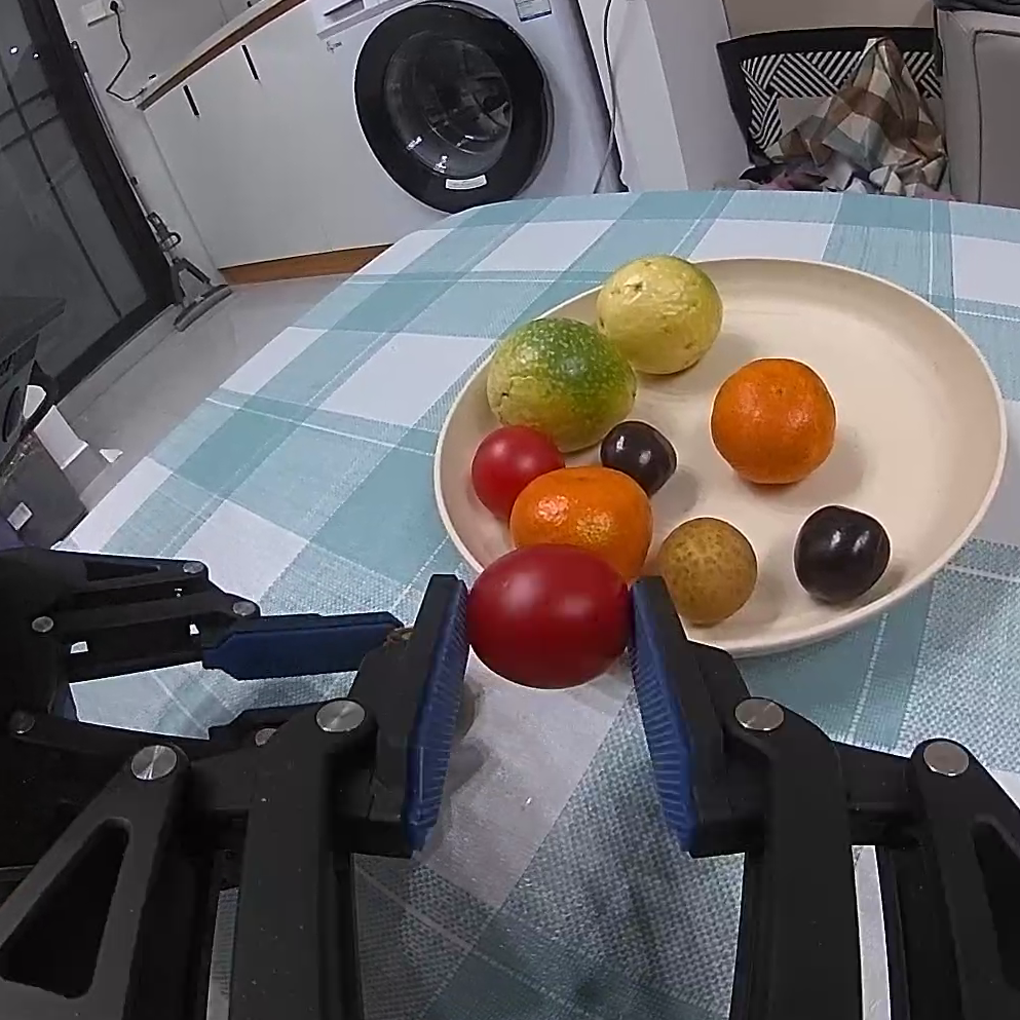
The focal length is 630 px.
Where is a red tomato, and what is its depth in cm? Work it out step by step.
Location: (546, 616)
Edge pixels: (549, 544), (549, 687)
Apparent size = 687 - 544 = 143 px
True size ≈ 2.7 cm
Depth = focal length × true size / apparent size = 630 × 2.7 / 143 = 11.9 cm
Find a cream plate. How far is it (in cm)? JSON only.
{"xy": [917, 454], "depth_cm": 18.4}
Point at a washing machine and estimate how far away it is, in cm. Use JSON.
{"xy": [455, 37], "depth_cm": 100.3}
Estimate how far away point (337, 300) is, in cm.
44.5
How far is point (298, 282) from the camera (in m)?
1.940
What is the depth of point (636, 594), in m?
0.113
